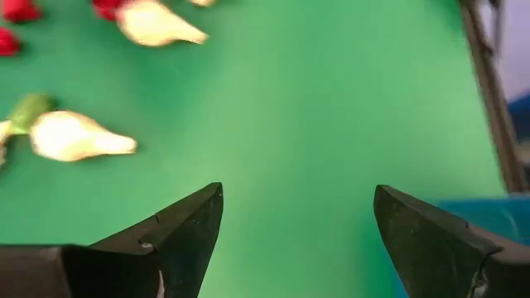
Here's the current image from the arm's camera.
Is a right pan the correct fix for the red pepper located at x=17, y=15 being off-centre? No
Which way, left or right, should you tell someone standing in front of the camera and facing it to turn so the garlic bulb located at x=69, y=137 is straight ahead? Right
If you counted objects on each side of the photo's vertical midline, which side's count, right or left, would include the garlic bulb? Left
